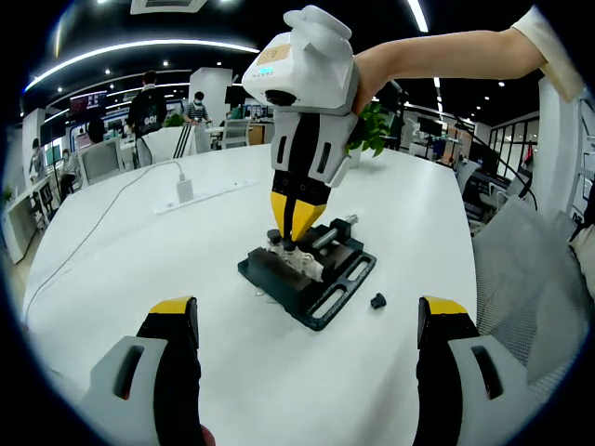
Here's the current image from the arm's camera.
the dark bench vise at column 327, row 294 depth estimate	21.5 cm
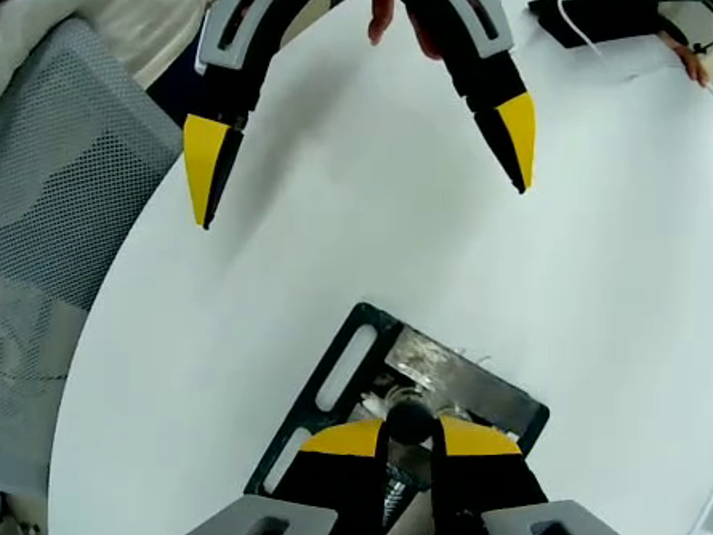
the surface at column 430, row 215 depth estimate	20.9 cm
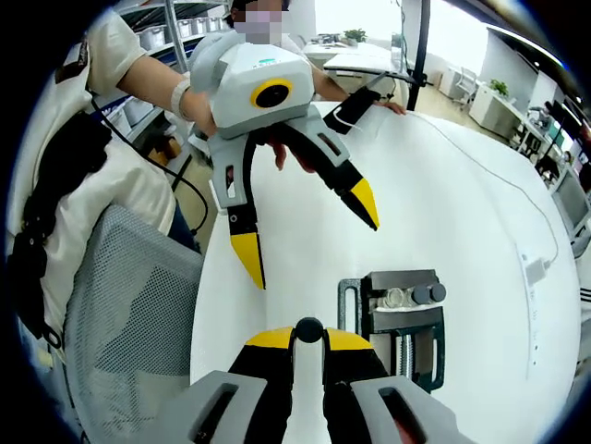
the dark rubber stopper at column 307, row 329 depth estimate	11.5 cm
